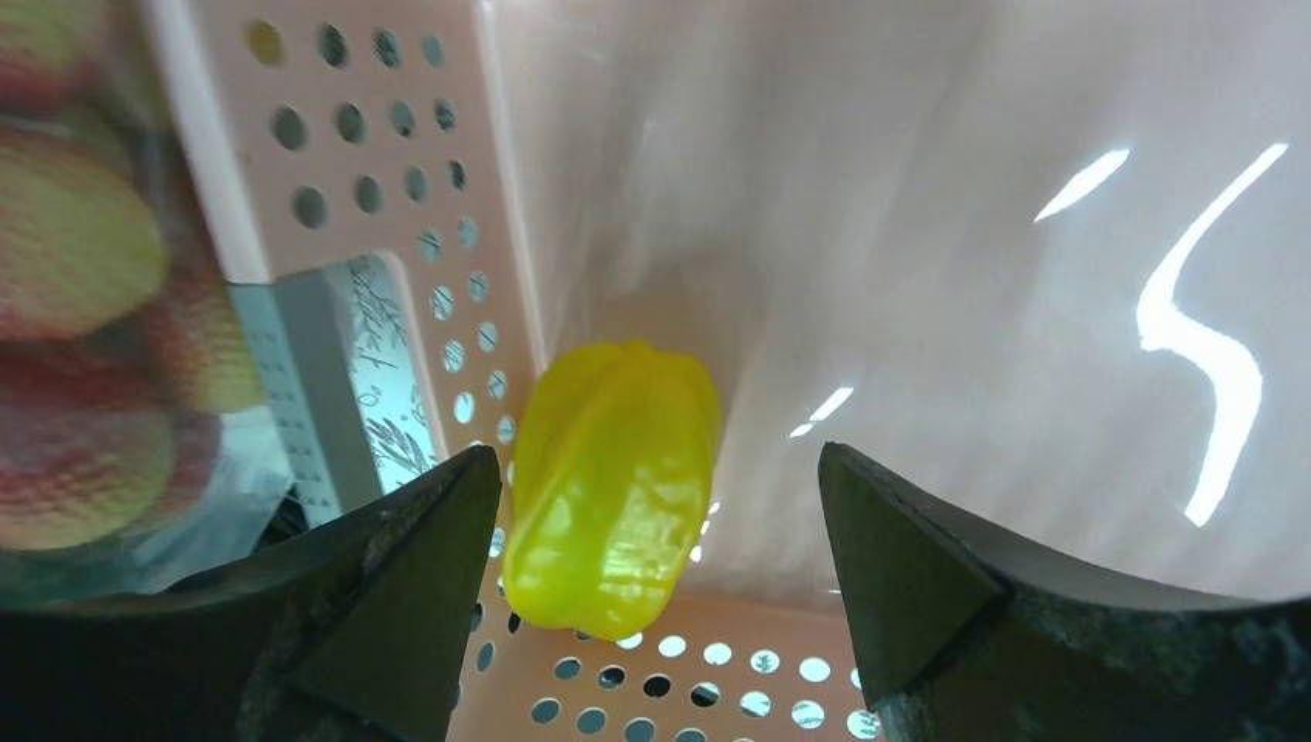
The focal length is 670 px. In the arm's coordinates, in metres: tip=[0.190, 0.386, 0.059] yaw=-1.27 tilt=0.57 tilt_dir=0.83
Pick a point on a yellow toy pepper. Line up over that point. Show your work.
Yellow toy pepper: at (620, 425)
Where the gripper would land: (677, 432)
Gap right in the picture ~ -0.013 m
Gap up in the picture ~ 0.003 m
Picture right, in the arm's axes = (cos(yaw), sin(yaw)) = (cos(-1.27), sin(-1.27)) = (0.296, -0.955)
Picture up, in the arm's axes = (-sin(yaw), cos(yaw)) = (0.955, 0.296)
Move = gap right * picture right + gap up * picture up = -0.013 * (0.296, -0.955) + 0.003 * (0.955, 0.296) = (-0.001, 0.013) m
Target = tip + move = (0.190, 0.386) + (-0.001, 0.013) = (0.189, 0.399) m
Length of the move = sqrt((-0.001)**2 + 0.013**2) = 0.013 m
Lined up to begin with (within 0.02 m)? 0.013 < 0.02, so yes
